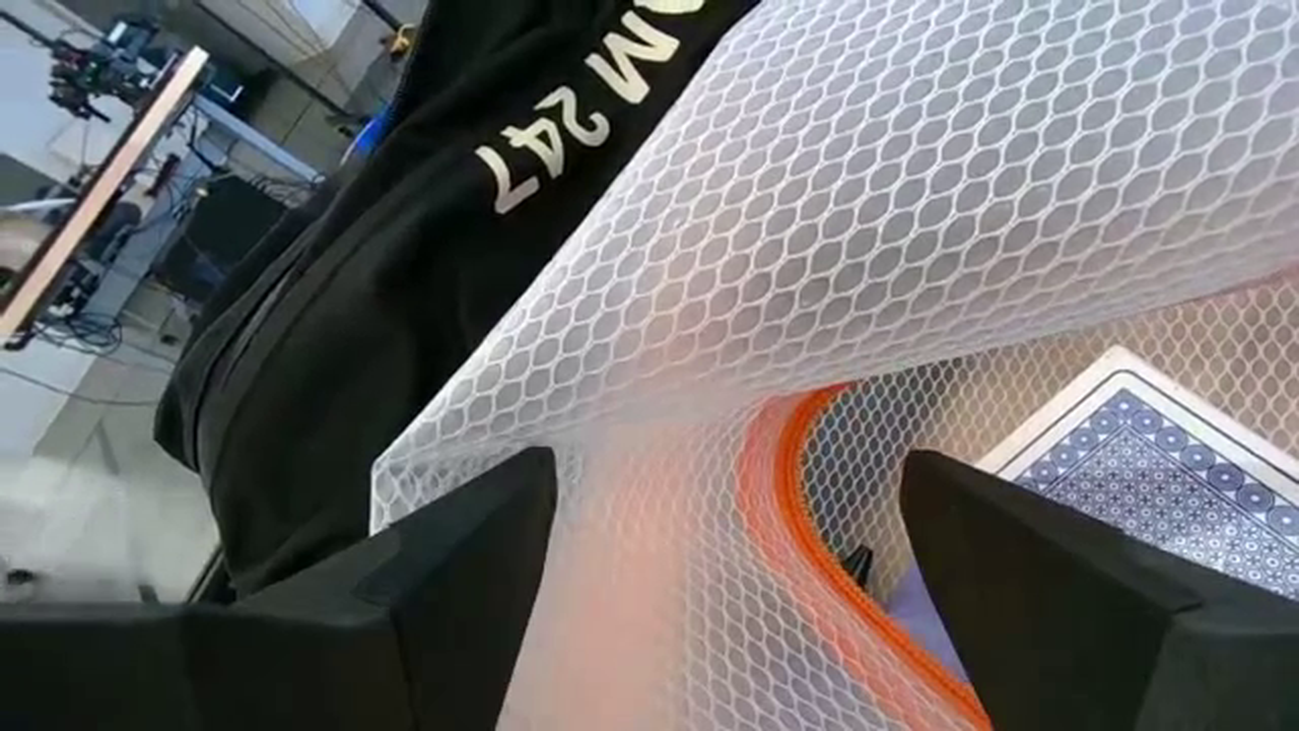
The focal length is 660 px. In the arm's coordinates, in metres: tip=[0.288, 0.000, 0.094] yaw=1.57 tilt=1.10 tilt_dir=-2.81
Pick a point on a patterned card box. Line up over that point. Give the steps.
Patterned card box: pixel (1137, 457)
Going straight down, the gripper lands at: (895, 629)
Gap right in the image: about 0.069 m
Gap up in the image: about 0.029 m
Image right, in the arm's axes = (cos(yaw), sin(yaw)) = (cos(1.57), sin(1.57)) = (0.001, 1.000)
Image up, in the arm's axes = (-sin(yaw), cos(yaw)) = (-1.000, 0.001)
Move = gap right * image right + gap up * image up = 0.069 * (0.001, 1.000) + 0.029 * (-1.000, 0.001) = (-0.029, 0.069) m
Goal = tip + move = (0.288, 0.000) + (-0.029, 0.069) = (0.259, 0.069) m
Distance to move = sqrt((-0.029)^2 + 0.069^2) = 0.075 m
Lined up before moving (within 0.02 m)? 0.075 >= 0.02, so no
